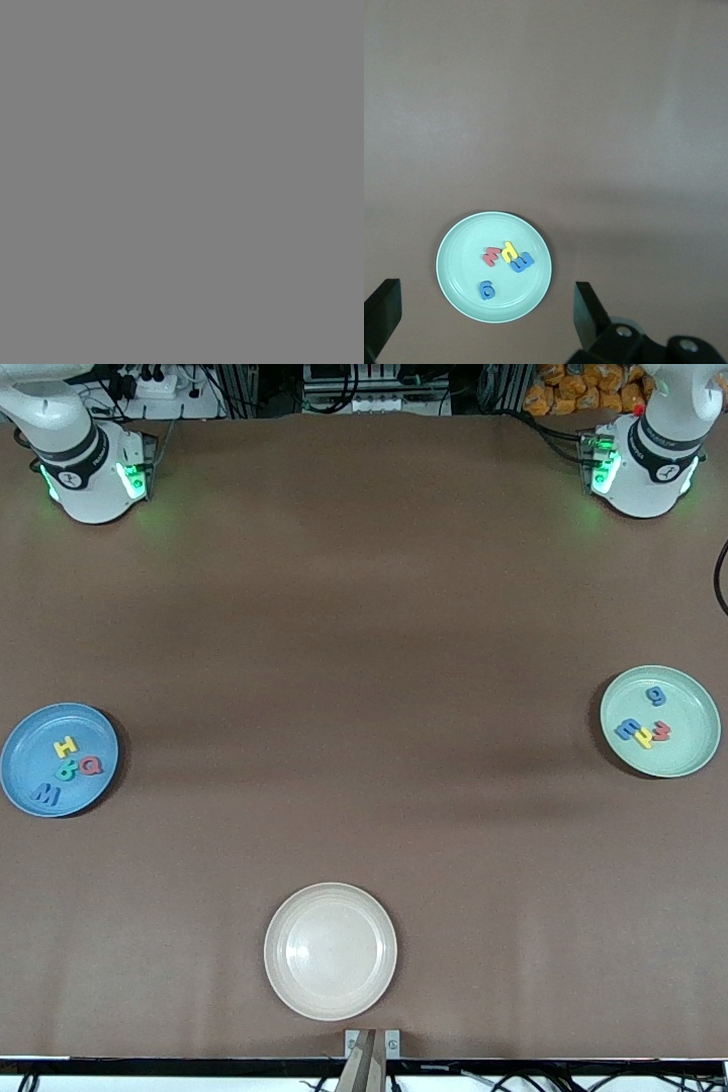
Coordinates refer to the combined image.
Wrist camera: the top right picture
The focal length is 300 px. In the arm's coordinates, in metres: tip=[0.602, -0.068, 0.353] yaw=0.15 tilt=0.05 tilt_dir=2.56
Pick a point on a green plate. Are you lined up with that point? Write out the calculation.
Green plate: pixel (459, 288)
Spot straight below the gripper: (508, 208)
Gap right in the picture ≈ -0.092 m
Gap up in the picture ≈ -0.145 m
Picture right, in the arm's axes = (cos(yaw), sin(yaw)) = (cos(0.15), sin(0.15)) = (0.989, 0.149)
Picture up, in the arm's axes = (-sin(yaw), cos(yaw)) = (-0.149, 0.989)
Move = gap right × picture right + gap up × picture up = -0.092 × (0.989, 0.149) + (-0.145) × (-0.149, 0.989) = (-0.069, -0.157) m
New position = tip + move = (0.602, -0.068) + (-0.069, -0.157) = (0.533, -0.225) m
Length of the move = √((-0.069)² + (-0.157)²) = 0.171 m
Lined up (within 0.02 m)? 0.171 ≥ 0.02, so no
